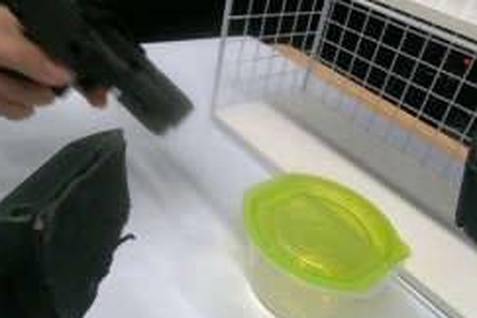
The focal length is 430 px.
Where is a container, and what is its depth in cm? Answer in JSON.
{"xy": [328, 248], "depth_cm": 27.8}
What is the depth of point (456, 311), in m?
0.307
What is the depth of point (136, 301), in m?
0.281
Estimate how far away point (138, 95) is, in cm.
26.8
